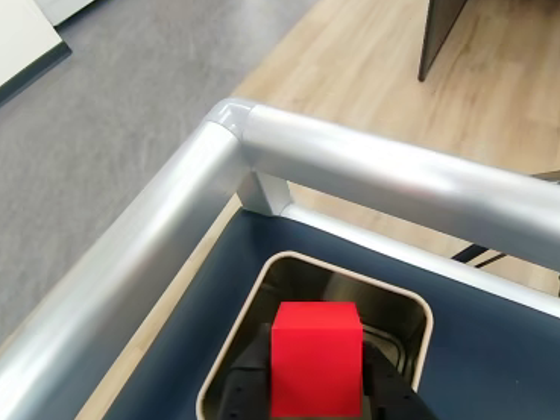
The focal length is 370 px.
From the lens, pixel x=524, y=393 is about 18.8 cm away.
From where the picture was taken, pixel x=402, y=273 is about 22.8 cm away.
The estimated depth of pixel x=184, y=414 from the camera is 21.9 cm.
Pixel x=515, y=341 sits 19.9 cm from the camera.
